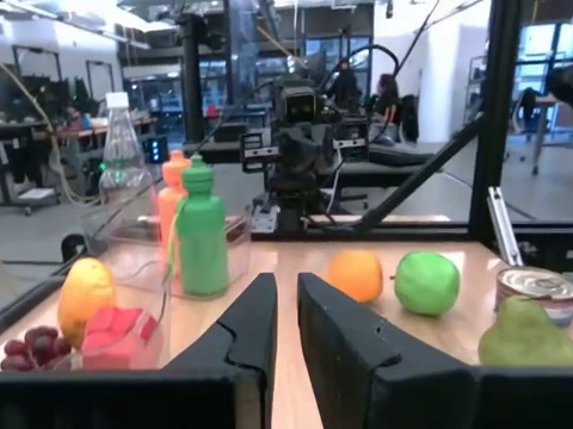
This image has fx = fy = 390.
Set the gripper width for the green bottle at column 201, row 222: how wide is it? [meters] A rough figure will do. 0.07 meters.
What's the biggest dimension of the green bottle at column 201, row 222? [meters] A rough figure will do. 0.20 meters.
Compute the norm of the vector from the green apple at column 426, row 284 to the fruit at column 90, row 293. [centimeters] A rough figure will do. 38 centimeters.
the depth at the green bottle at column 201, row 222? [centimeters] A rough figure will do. 53 centimeters.
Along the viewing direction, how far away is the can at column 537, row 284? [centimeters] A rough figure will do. 47 centimeters.
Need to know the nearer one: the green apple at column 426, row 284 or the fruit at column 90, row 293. The fruit.
